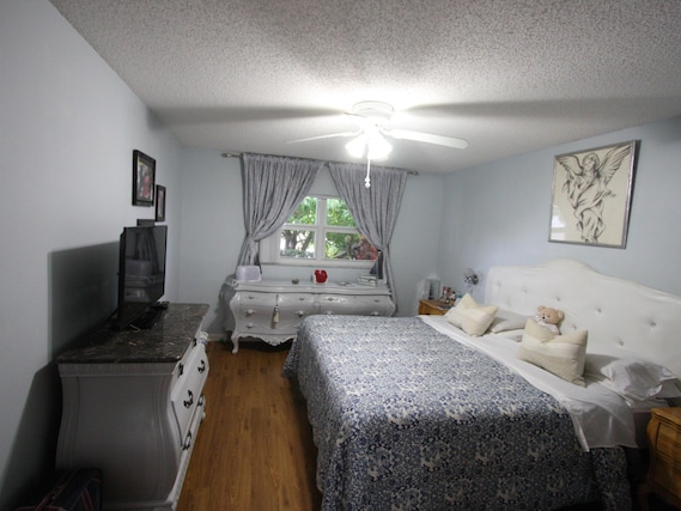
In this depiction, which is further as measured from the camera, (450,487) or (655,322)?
(655,322)

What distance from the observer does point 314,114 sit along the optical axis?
2.62m

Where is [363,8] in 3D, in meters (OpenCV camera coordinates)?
(0.09, -0.94, 1.37)

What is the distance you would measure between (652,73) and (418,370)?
1.95 m

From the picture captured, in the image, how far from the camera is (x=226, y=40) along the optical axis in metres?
1.65

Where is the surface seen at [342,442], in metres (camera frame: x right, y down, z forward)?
(0.01, 0.86, 1.65)

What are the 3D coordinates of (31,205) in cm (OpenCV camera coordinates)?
(-124, -20, 142)

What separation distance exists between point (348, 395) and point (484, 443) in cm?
69

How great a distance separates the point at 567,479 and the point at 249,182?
3.90 meters

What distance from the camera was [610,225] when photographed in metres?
2.62

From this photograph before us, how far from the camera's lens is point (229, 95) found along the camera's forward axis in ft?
7.67

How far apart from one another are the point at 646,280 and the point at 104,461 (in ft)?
10.8

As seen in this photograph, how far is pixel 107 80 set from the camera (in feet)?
6.59

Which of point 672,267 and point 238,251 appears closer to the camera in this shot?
point 672,267

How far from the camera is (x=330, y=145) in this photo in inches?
141

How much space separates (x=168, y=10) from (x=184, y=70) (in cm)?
58

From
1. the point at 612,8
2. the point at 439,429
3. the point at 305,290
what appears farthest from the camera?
the point at 305,290

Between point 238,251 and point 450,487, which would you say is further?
point 238,251

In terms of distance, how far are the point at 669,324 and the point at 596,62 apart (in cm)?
159

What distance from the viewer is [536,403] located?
6.14 ft

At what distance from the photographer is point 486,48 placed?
159cm

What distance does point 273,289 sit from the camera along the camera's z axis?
4.08 m

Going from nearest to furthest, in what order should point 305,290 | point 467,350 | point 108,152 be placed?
point 108,152
point 467,350
point 305,290
